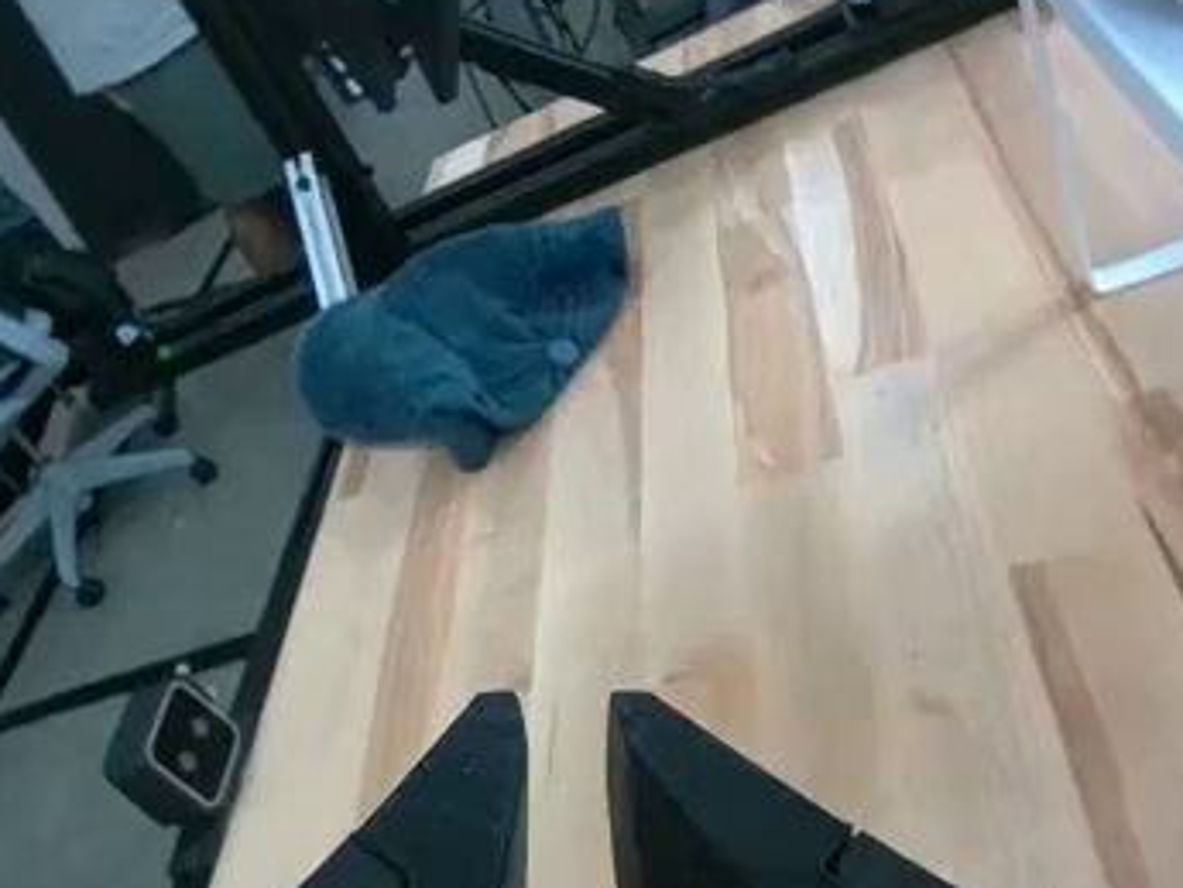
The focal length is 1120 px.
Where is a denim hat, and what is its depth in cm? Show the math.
Pixel: (437, 361)
Edge pixels: (331, 433), (626, 252)
Size in the image = √((626 − 331)² + (433 − 252)²) = 346 px
Real size ≈ 19.6 cm
Depth = focal length × real size ÷ size in the image = 1120 × 19.6 ÷ 346 = 63.4 cm
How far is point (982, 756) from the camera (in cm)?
33.0
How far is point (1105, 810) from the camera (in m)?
0.30
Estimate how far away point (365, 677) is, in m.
0.50
